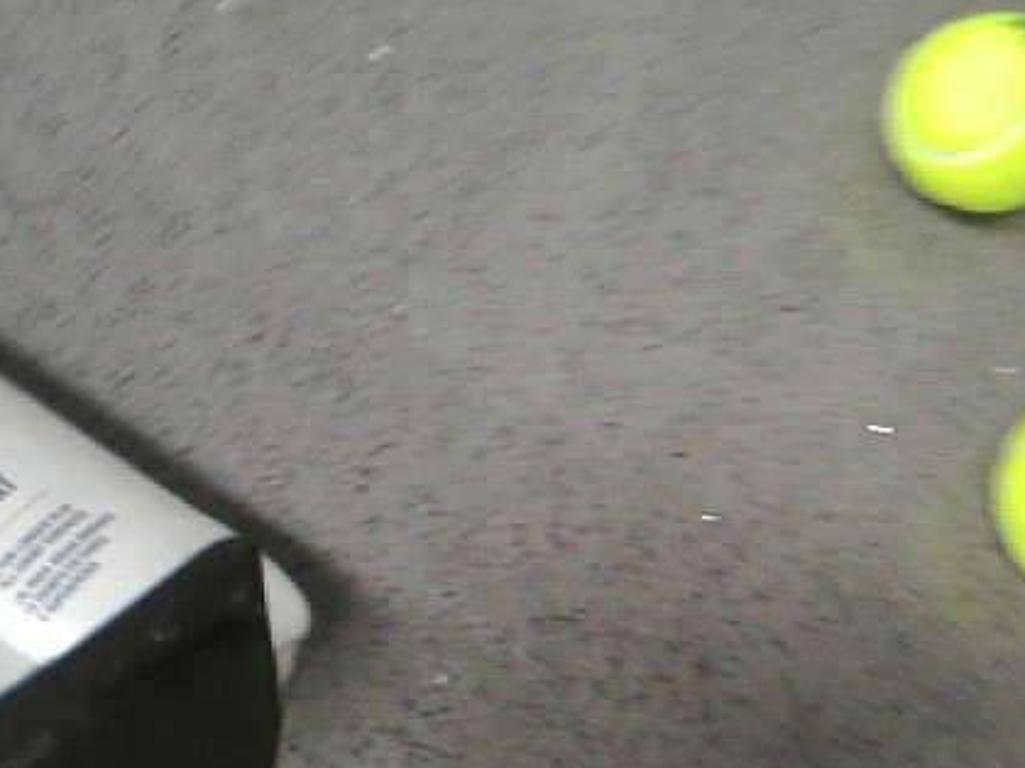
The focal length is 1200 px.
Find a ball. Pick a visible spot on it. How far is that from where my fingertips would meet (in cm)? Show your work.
Where the fingertips would meet: pixel (705, 610), depth ≈ 11.7 cm
Ball: pixel (994, 94), depth ≈ 38.9 cm
Ahead = object depth - fingertip depth = 38.9 - 11.7 = 27.2 cm
Right of the fingertips ≈ 10.0 cm
Down from the fingertips ≈ -9.2 cm
Total distance = √(ahead² + right² + down²) = √(27.2² + 10.0² + (-9.2)²) = 30.4 cm
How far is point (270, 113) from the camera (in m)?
0.401
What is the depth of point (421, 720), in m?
0.332
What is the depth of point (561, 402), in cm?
37.9
